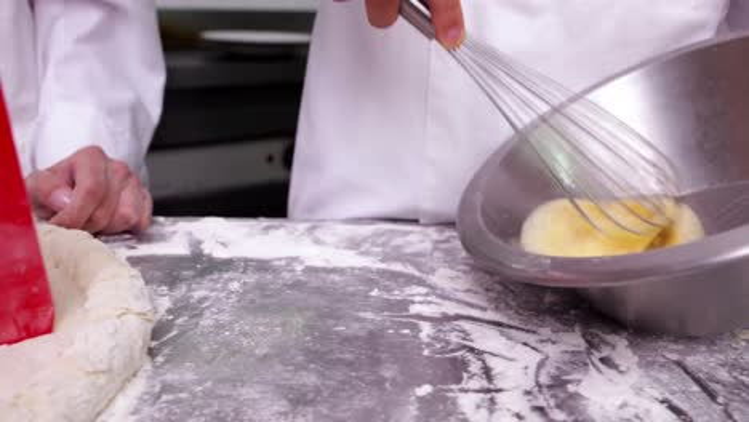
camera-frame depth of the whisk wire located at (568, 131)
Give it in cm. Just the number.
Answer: 79
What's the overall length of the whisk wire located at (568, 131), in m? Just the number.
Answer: 0.18
